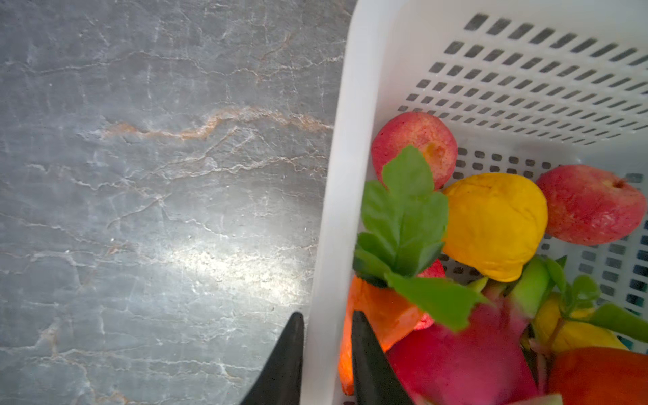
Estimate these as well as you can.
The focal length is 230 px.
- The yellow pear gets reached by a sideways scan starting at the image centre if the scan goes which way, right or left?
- Right
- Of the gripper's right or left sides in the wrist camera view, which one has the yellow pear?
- Right
